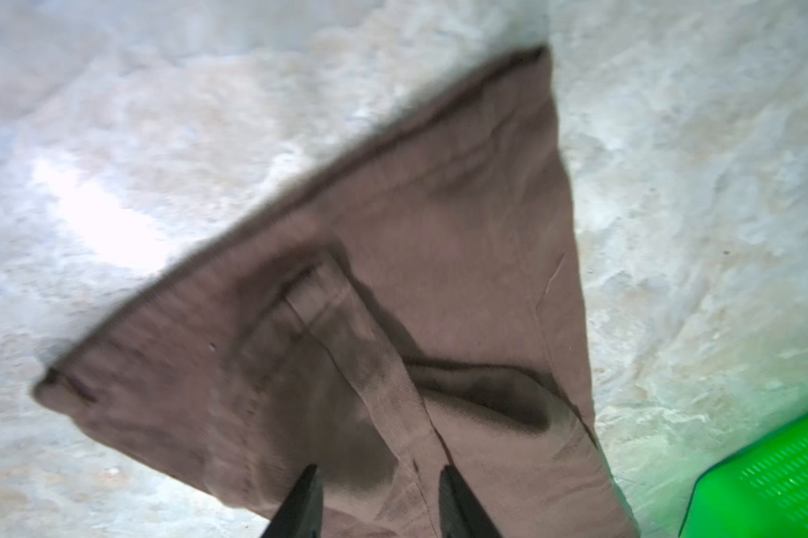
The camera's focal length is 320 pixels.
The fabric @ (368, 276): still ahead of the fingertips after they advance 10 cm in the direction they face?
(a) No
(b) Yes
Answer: a
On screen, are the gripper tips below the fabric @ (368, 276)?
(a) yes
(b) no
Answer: a
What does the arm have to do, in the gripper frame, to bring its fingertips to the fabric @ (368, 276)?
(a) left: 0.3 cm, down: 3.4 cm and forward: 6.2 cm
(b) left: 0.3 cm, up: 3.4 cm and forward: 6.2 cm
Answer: b
